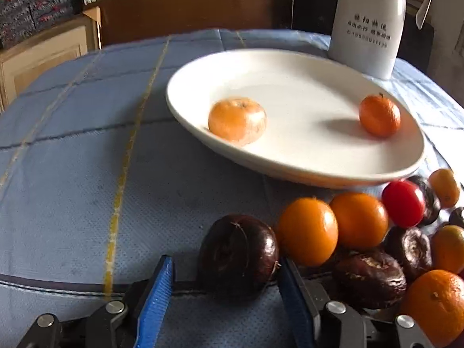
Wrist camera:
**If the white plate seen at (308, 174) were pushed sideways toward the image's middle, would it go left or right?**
left

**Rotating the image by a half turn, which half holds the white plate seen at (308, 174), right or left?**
left

